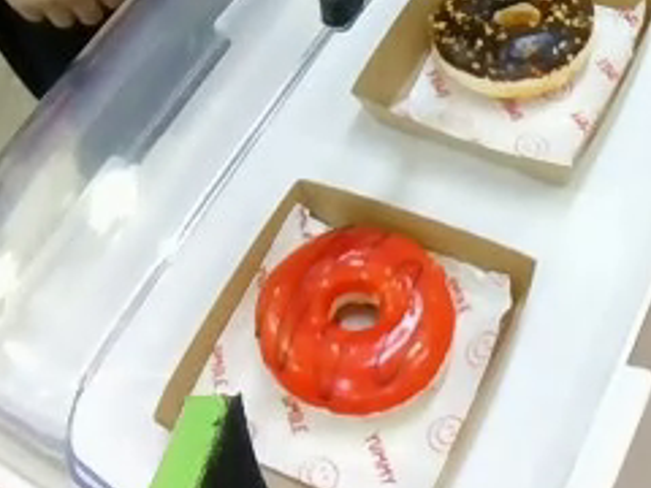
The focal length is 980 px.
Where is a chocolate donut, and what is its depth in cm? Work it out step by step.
Location: (514, 25)
Edges: (432, 29), (592, 29)
Size in the image = 592 - 432 = 160 px
Real size ≈ 8.9 cm
Depth = focal length × real size / size in the image = 980 × 8.9 / 160 = 54.5 cm
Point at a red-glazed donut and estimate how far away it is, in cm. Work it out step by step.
Location: (345, 370)
Edges: (259, 321), (454, 321)
Size in the image = 454 - 259 = 195 px
Real size ≈ 8.9 cm
Depth = focal length × real size / size in the image = 980 × 8.9 / 195 = 44.7 cm
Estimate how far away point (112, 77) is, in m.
0.36
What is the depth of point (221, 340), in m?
0.46
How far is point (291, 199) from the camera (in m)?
0.49
